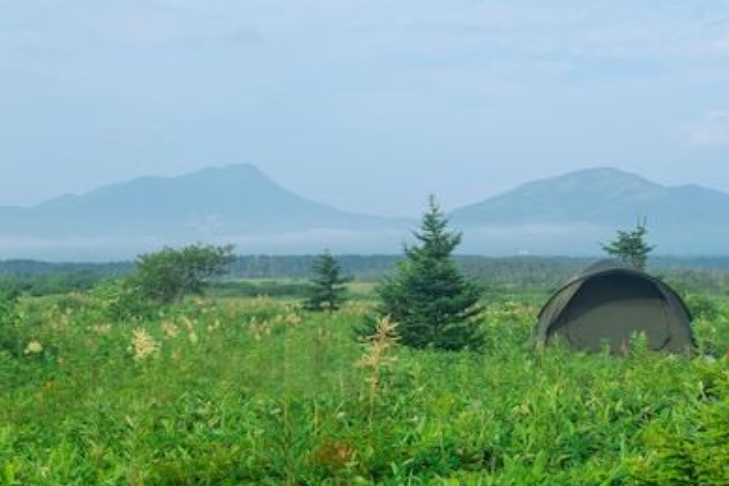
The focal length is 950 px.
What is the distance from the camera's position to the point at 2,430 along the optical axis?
737 cm

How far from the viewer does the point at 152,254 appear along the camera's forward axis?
34.7 m

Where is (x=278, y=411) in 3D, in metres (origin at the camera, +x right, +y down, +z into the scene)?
(-0.66, 1.29, 7.18)

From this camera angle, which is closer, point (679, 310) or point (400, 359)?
point (400, 359)

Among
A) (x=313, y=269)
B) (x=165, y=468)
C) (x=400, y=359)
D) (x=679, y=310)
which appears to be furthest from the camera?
(x=313, y=269)

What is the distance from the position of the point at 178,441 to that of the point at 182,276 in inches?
1146

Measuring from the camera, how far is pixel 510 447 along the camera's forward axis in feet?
19.6

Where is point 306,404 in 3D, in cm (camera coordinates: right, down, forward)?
(-45, 125, 727)

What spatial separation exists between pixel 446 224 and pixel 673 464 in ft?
42.1

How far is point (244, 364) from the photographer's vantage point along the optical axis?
11010 millimetres

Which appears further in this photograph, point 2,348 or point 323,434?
point 2,348

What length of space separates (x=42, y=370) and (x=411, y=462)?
7.13 metres

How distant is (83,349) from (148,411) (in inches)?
242

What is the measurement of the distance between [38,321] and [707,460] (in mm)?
15205

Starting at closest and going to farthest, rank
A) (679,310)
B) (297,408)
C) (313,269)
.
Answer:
(297,408), (679,310), (313,269)

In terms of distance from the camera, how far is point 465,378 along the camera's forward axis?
9307 mm

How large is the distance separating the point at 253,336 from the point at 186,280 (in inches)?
744

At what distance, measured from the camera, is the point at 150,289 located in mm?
33609

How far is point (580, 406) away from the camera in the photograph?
6.98 meters

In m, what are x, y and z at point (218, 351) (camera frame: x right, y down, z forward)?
(-2.18, 1.62, 14.00)

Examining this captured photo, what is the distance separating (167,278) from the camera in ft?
114

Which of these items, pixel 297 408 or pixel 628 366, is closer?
pixel 297 408

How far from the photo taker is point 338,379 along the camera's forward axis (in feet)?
24.9
